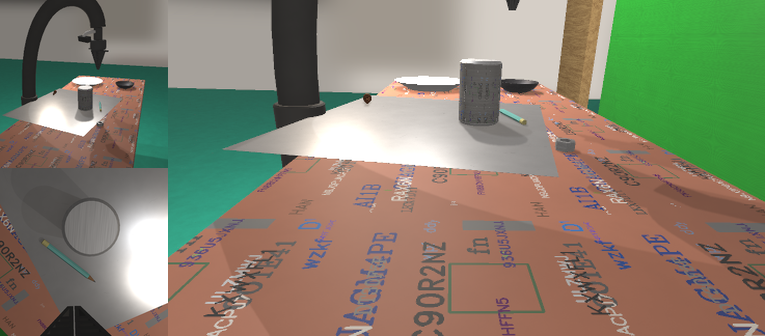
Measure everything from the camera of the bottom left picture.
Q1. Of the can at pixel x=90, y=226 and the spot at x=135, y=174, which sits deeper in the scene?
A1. The spot at x=135, y=174.

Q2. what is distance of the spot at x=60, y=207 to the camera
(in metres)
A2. About 0.32 metres.

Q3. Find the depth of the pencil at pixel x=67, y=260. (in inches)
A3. About 13 inches.

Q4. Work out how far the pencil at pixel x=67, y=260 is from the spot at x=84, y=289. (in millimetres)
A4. About 73 millimetres.

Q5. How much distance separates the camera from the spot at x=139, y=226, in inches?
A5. About 13 inches.

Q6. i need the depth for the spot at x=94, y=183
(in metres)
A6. About 0.31 metres.

